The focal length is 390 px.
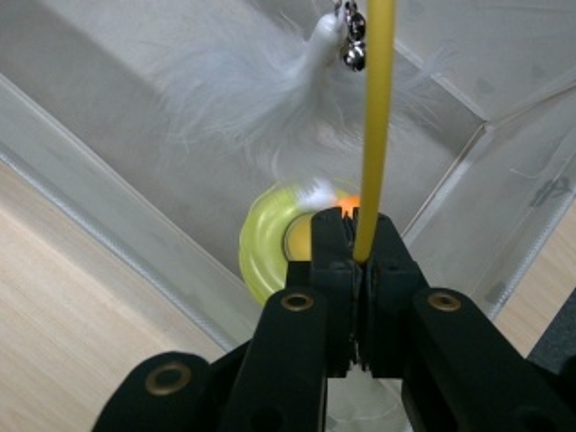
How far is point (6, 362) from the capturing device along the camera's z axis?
0.36 metres

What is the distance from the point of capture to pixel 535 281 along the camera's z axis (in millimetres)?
357

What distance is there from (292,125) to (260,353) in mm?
325

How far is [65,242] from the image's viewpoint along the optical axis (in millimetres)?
373

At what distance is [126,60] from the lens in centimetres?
38.2

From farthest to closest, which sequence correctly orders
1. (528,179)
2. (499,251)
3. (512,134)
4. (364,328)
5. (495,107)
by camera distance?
(495,107) > (512,134) > (528,179) > (499,251) > (364,328)

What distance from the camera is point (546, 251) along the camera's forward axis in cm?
35.9

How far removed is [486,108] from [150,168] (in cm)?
32.1

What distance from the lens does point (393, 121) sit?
0.37 metres

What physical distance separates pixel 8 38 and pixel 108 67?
0.10 metres

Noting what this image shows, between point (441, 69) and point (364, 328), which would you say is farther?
point (441, 69)

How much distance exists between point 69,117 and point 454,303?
0.40m

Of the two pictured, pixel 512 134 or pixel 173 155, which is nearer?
pixel 512 134

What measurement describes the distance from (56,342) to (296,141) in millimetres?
284

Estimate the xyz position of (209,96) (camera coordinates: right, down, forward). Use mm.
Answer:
(-73, -114, 376)

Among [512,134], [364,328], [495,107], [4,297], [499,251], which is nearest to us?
[364,328]

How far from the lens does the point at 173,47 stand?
382 millimetres

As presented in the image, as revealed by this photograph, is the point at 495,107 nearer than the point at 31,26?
Yes

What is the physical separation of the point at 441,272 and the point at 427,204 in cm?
13.0

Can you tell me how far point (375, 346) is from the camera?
82mm

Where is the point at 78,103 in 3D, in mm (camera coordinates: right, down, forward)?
(-196, -106, 380)

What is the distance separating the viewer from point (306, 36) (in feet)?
1.23

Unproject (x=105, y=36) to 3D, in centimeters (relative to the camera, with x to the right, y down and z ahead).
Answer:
(-17.4, -17.2, 38.5)
